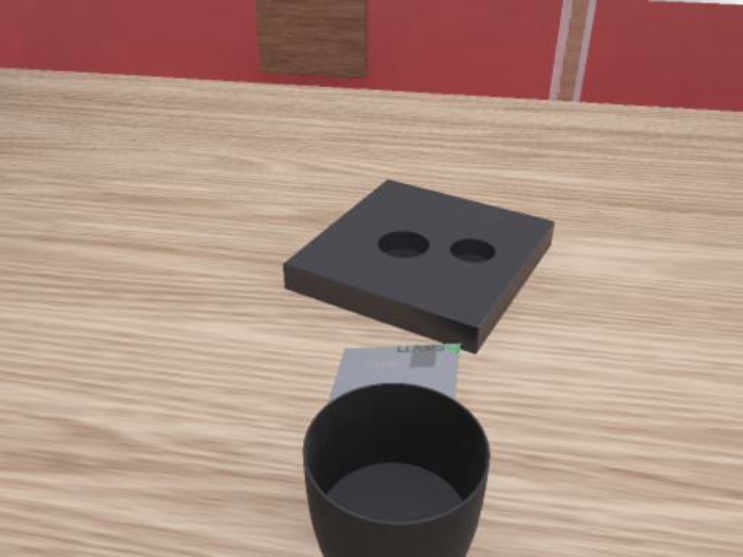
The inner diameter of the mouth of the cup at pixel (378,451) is 2.7 inches.
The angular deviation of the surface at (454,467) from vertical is 6 degrees.
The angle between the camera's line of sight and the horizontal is 34 degrees.
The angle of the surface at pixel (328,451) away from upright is 3 degrees.
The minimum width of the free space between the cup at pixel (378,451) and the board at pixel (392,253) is 3.7 inches.
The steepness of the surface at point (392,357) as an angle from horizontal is 11 degrees.
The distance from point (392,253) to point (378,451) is 7.3 inches.
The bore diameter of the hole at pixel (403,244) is 1.3 inches.
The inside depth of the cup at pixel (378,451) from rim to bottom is 1.8 inches.
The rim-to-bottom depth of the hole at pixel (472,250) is 0.5 inches.
